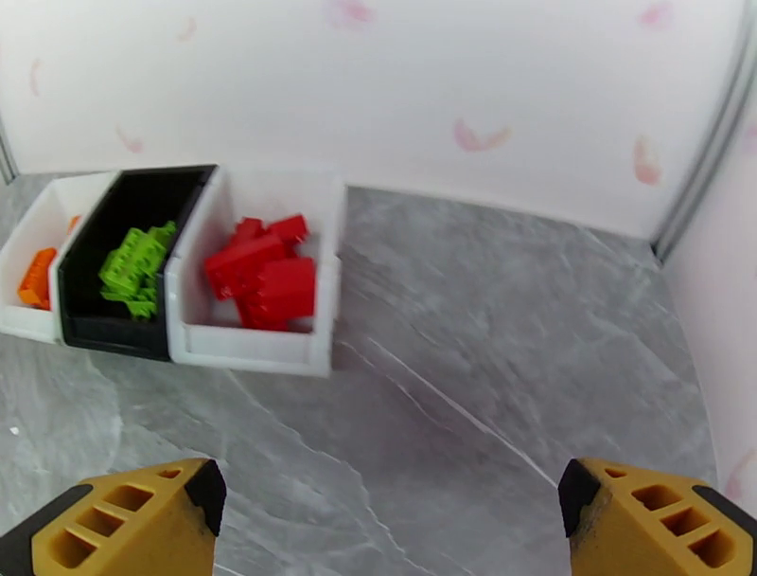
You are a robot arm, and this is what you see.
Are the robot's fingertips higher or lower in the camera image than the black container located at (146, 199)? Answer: lower
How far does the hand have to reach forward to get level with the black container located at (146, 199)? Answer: 29 centimeters
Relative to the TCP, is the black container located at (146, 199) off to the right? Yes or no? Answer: no
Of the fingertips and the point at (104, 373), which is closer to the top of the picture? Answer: the point at (104, 373)
